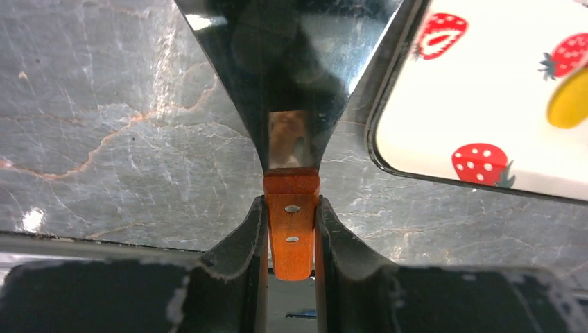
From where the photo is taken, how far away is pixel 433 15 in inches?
7.96

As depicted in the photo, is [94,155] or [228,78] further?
[94,155]

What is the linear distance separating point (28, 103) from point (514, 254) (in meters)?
0.51

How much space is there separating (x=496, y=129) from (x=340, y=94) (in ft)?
0.77

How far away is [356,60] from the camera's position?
8.5 centimetres

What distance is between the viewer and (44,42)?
0.17 meters

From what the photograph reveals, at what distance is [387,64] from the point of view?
21.7 centimetres

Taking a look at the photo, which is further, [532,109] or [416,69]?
[532,109]

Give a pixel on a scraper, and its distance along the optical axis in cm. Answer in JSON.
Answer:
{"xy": [291, 229], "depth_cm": 14.5}

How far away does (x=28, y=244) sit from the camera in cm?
24.0

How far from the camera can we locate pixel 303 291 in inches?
13.15

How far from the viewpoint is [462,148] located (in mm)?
269

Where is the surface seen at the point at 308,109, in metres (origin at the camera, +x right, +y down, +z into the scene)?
(0.003, -0.019, 0.098)

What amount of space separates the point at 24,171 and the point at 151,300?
0.826ft

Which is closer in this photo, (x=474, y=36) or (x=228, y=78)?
(x=228, y=78)

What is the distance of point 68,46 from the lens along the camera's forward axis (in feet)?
0.58

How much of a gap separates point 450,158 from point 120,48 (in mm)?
269

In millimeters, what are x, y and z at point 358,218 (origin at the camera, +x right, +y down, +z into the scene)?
(58, 50, 294)
